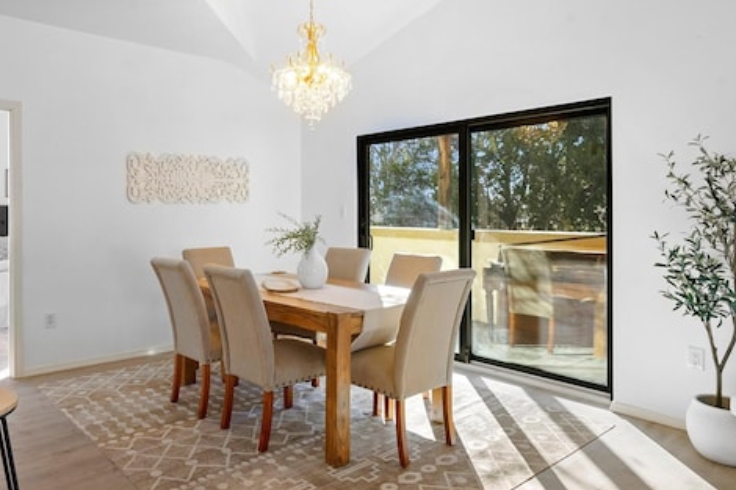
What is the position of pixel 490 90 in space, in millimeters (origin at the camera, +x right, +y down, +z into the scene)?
(925, -1176, 4203)

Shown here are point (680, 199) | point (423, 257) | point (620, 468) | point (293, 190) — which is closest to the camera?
point (620, 468)

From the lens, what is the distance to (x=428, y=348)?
2.85m

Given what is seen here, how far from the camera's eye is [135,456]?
2.75 m

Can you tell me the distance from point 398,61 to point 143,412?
349 centimetres

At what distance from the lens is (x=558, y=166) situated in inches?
156

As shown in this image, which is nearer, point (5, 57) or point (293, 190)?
point (5, 57)

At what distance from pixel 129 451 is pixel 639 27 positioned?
380 cm

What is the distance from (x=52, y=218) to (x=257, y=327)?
2387 mm

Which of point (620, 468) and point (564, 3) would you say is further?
point (564, 3)

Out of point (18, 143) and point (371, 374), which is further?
point (18, 143)

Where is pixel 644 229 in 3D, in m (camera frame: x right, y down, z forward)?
(1.68, -0.10, 3.47)

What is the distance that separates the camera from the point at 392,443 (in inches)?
118

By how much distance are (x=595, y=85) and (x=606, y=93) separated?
0.10 meters

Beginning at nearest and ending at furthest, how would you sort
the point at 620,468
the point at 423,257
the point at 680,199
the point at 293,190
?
the point at 620,468 → the point at 680,199 → the point at 423,257 → the point at 293,190

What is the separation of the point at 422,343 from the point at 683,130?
1995 millimetres

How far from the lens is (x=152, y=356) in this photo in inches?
184

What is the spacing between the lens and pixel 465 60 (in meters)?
4.35

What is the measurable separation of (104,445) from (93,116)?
268 cm

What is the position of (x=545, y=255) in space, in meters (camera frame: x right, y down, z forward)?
(1.29, 0.08, 4.09)

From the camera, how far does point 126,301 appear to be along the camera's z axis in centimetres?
457

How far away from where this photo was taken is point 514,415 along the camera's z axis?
3459 mm

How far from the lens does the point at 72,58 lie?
4172 mm
